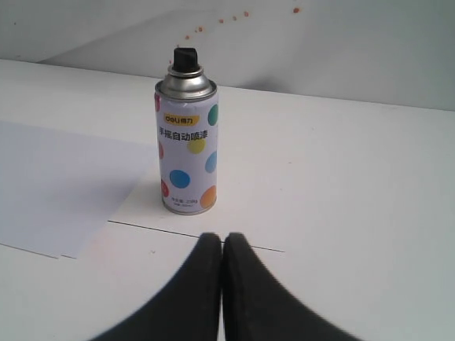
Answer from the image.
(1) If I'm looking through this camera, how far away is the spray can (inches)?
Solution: 14.3
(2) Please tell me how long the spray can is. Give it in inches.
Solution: 6.6
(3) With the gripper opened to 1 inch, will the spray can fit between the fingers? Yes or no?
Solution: no
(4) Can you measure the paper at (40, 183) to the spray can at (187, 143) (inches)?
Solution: 7.9
